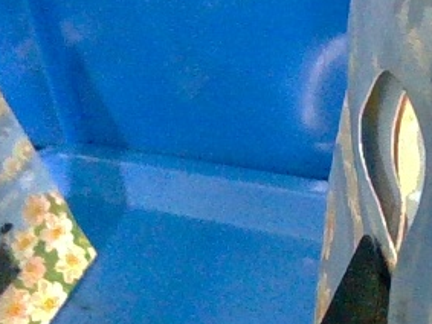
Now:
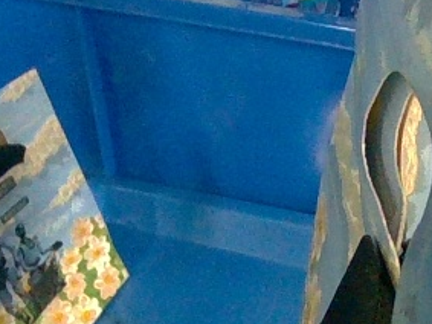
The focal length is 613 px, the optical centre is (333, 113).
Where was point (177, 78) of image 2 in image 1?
[135, 29]
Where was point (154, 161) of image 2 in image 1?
[119, 124]
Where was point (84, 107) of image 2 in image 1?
[33, 68]
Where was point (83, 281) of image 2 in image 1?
[42, 266]
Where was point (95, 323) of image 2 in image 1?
[59, 310]
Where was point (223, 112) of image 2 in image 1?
[191, 65]
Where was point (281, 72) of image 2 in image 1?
[254, 16]
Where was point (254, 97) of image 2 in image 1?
[224, 46]
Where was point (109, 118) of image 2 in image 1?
[62, 79]
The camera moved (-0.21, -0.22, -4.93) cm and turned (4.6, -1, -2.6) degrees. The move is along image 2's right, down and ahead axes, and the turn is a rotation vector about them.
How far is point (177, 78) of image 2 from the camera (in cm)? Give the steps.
Match in image 1: (135, 29)
Lens distortion: small
Without the rotation = (135, 29) rotated by (-4.6, 1, 2.6) degrees = (151, 70)
Disparity in x = 151 − 177 = -26 px
Pixels from centre = 151 − 333 = -182 px
Depth = (focal length × move right − pixels from centre × move ahead) / disparity = (613 × (-0.21) − (-182) × (-4.93)) / (-26) = (-128.73 − 897.26) / (-26) = -1025.99 / (-26) = 39.5 cm
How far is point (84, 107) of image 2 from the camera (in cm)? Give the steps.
Match in image 1: (33, 68)
Lens distortion: small
Without the rotation = (33, 68) rotated by (-4.6, 1, 2.6) degrees = (48, 104)
Disparity in x = 48 − 84 = -36 px
Pixels from centre = 48 − 333 = -285 px
Depth = (focal length × move right − pixels from centre × move ahead) / disparity = (613 × (-0.21) − (-285) × (-4.93)) / (-36) = (-128.73 − 1405.05) / (-36) = -1533.78 / (-36) = 42.6 cm
